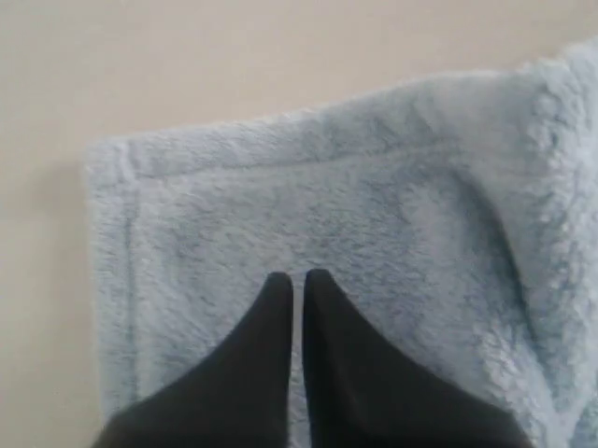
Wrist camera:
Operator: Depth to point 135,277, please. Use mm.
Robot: 159 mm
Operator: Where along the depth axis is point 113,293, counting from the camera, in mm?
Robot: 159 mm
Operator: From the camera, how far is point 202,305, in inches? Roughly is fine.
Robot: 6 in
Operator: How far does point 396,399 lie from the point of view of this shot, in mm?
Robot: 60 mm
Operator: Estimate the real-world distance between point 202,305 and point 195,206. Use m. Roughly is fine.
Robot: 0.03 m
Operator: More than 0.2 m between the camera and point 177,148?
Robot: no
